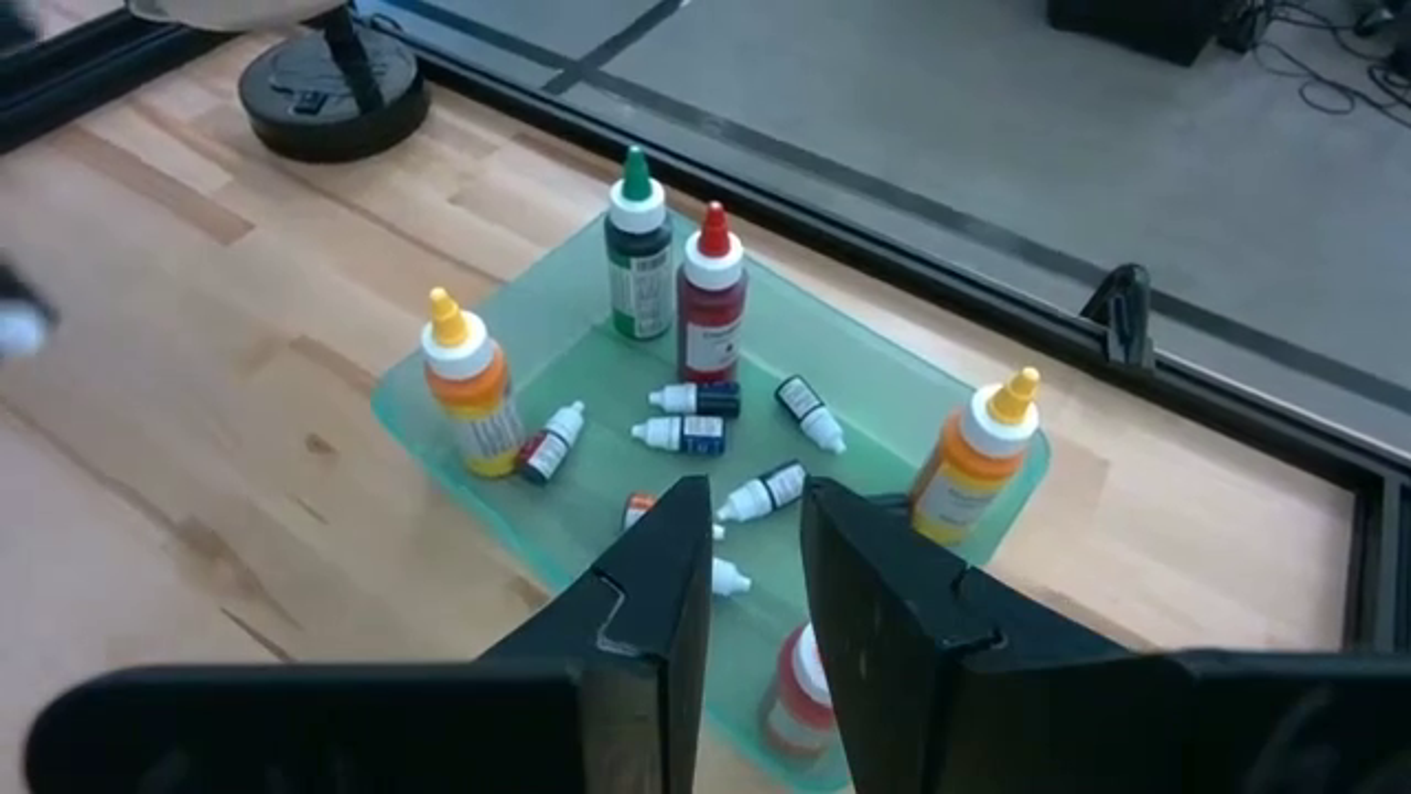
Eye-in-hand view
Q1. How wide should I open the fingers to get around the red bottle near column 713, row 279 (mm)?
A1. Somewhere near 34 mm.

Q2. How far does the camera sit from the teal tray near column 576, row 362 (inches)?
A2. I'd estimate 16.4 in.

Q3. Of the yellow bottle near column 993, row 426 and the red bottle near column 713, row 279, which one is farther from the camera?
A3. That would be the red bottle.

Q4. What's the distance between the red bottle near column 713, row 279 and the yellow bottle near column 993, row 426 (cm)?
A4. Around 13.9 cm, point to point.

